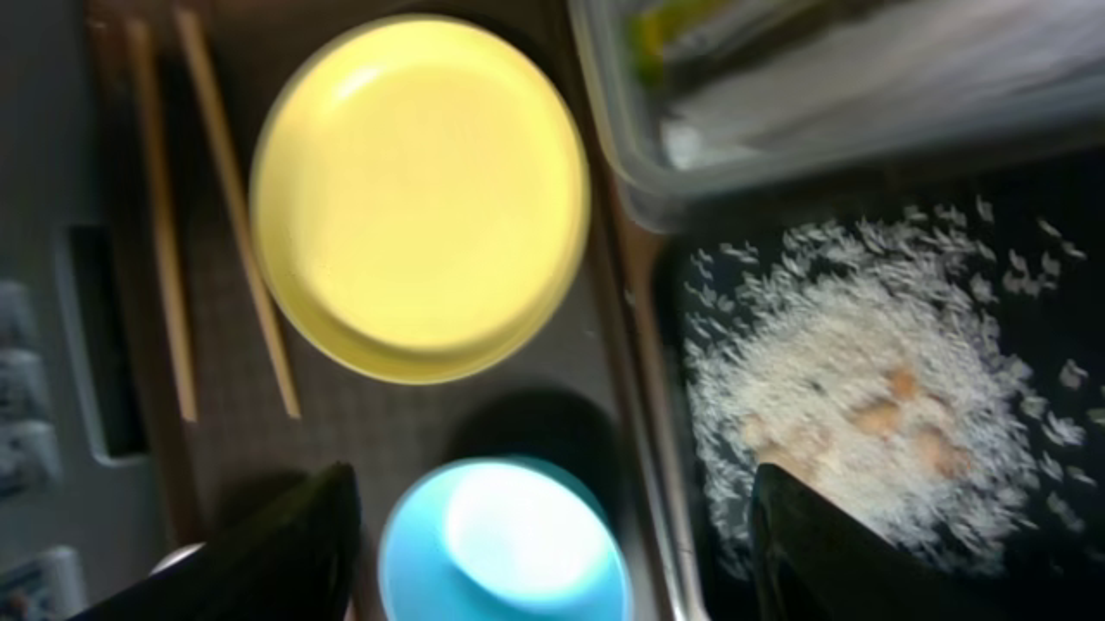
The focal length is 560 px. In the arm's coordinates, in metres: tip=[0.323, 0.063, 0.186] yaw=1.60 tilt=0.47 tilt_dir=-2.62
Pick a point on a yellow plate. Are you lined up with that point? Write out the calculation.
Yellow plate: at (420, 192)
Going straight down, the gripper lands at: (638, 369)
Offset right in the picture ≈ -0.117 m
Offset up in the picture ≈ 0.093 m
Picture right, in the arm's axes = (cos(yaw), sin(yaw)) = (cos(1.60), sin(1.60)) = (-0.029, 1.000)
Picture up, in the arm's axes = (-sin(yaw), cos(yaw)) = (-1.000, -0.029)
Move = offset right × picture right + offset up × picture up = -0.117 × (-0.029, 1.000) + 0.093 × (-1.000, -0.029) = (-0.090, -0.120) m
Target = tip + move = (0.323, 0.063) + (-0.090, -0.120) = (0.233, -0.057) m
Distance to move = √((-0.090)² + (-0.120)²) = 0.150 m
Lined up (within 0.02 m)? 0.150 ≥ 0.02, so no
